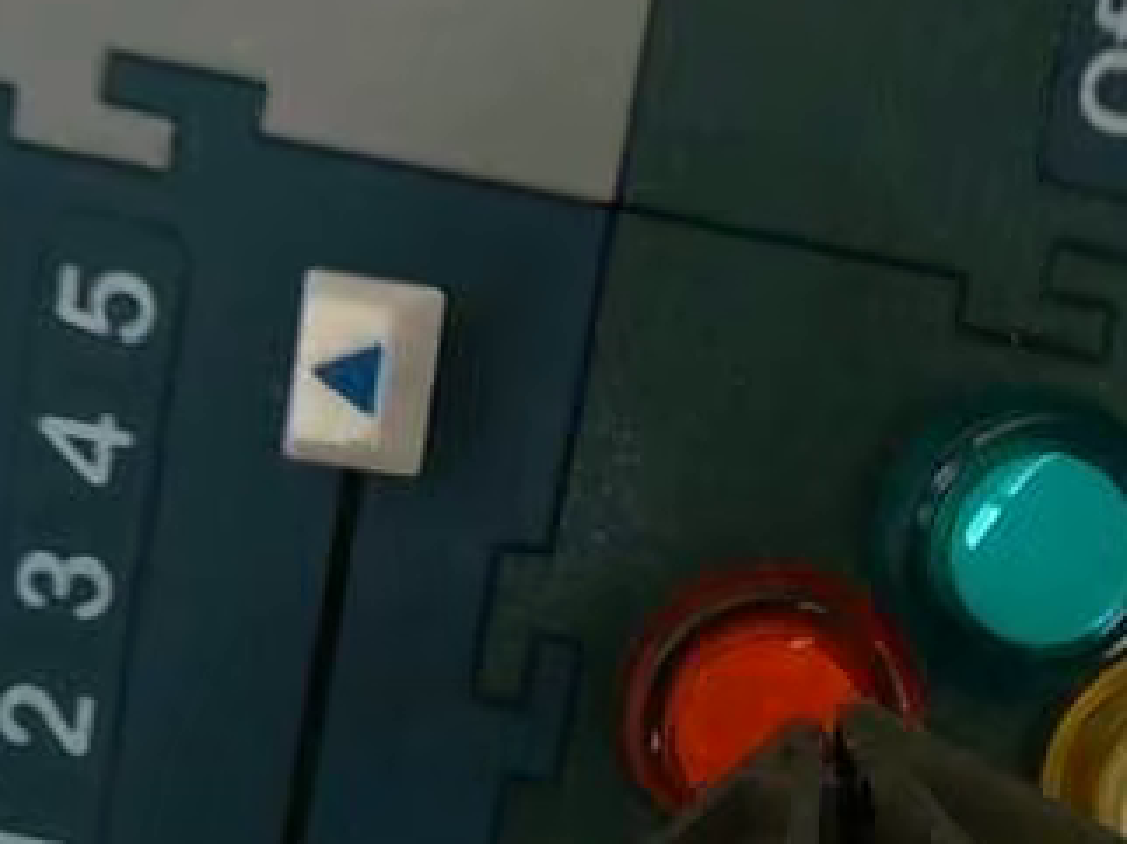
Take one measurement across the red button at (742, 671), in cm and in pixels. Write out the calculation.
True span: about 3.0 cm
Endpoints: (620, 720), (883, 615)
Span in the image = sqrt((883 - 620)^2 + (720 - 615)^2) = 283 px
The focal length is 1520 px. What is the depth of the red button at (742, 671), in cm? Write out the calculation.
Distance from the camera = focal length * true span / span in the image = 1520 * 3.0 / 283 = 16.1 cm
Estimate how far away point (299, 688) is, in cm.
16.1
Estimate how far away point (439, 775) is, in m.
0.163
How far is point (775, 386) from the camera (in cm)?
15.9
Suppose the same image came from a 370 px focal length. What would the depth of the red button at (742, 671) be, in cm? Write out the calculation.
Distance from the camera = focal length * true span / span in the image = 370 * 3.0 / 283 = 3.9 cm
